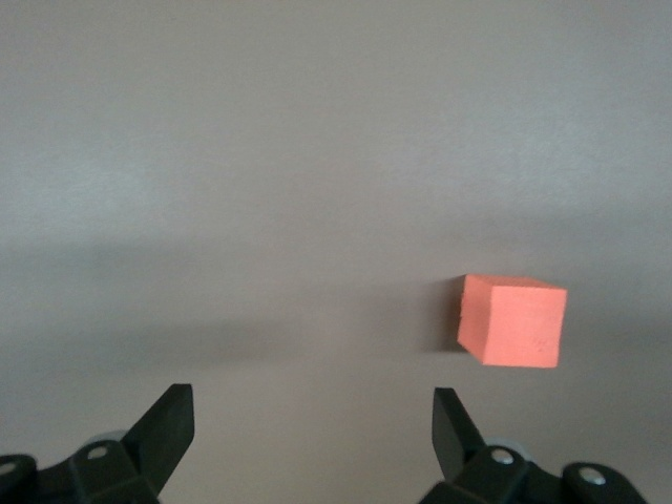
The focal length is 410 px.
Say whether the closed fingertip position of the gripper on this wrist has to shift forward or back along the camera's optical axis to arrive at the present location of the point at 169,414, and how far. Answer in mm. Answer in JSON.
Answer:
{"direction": "back", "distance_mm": 34}

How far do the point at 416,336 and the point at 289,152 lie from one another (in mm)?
197

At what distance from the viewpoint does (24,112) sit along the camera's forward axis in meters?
0.333

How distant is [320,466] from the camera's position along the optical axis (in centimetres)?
38.0

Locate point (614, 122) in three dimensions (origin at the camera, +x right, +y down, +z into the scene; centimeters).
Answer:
(23.9, -11.7, 35.0)

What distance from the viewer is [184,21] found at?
1.078ft

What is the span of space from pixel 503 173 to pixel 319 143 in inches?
6.35

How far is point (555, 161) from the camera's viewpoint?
0.353 m

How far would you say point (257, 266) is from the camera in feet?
1.165

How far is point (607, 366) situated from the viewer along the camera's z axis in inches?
14.85

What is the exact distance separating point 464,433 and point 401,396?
10.62 inches

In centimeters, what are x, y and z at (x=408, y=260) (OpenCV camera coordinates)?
(6.1, 0.4, 35.9)

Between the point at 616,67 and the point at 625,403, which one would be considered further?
the point at 625,403

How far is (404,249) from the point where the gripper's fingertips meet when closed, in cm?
21.6

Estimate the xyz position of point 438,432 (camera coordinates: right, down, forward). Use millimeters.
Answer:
(35, 62, 142)

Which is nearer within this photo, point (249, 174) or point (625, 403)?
point (249, 174)

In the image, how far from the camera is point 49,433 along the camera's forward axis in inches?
14.47

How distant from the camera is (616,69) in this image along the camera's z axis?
0.345m

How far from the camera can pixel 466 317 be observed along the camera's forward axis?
0.352 metres

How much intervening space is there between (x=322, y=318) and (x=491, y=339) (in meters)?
0.142

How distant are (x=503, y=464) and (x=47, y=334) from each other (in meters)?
0.394

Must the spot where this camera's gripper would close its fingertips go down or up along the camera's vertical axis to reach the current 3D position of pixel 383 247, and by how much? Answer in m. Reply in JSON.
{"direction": "up", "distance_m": 0.070}

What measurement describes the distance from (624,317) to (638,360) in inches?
1.78

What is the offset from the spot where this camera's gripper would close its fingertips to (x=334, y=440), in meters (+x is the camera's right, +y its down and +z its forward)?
(0.006, 0.109, 0.213)

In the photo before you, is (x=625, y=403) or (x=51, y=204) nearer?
(x=51, y=204)
